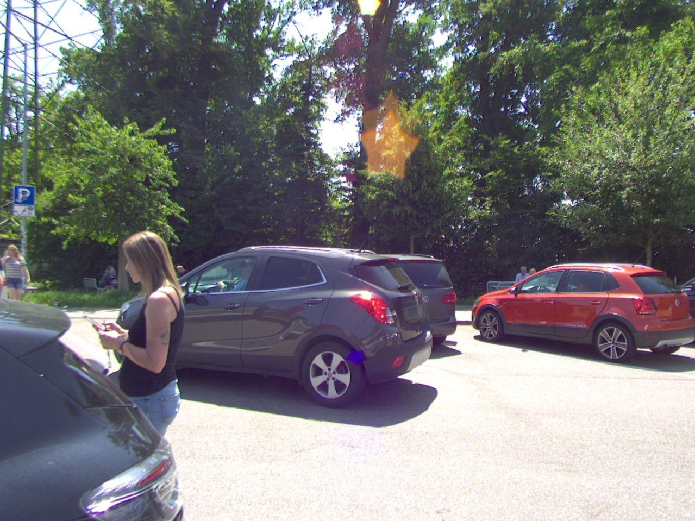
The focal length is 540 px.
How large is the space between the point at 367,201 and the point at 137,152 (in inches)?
311

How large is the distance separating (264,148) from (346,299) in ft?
78.2

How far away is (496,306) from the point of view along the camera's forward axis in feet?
33.4

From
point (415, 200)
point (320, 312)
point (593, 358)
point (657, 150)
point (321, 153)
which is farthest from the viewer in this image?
point (321, 153)

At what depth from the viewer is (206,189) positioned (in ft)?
83.8

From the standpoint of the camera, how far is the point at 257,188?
27.0 m

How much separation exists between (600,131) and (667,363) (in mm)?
11551

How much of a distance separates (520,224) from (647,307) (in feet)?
63.2

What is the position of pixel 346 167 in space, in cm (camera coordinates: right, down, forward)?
(-3, -471, 2848)

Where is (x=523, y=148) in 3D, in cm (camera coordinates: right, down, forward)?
(805, -494, 2474)

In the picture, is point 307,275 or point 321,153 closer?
point 307,275

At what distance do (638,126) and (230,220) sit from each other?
716 inches

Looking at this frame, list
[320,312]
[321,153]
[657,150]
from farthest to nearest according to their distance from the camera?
[321,153], [657,150], [320,312]

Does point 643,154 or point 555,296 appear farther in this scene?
point 643,154

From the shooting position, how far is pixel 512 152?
82.1 ft

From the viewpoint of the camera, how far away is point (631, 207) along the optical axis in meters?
18.0

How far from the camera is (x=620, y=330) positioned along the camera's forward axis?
8.19 metres

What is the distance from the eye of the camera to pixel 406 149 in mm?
18987

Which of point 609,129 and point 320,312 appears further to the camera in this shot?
point 609,129

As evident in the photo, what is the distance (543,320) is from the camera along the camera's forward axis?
9330mm

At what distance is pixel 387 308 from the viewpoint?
5.55 m

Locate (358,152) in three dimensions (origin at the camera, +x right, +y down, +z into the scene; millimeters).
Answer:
(651, -5851, 30530)

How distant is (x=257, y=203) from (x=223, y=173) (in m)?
2.19
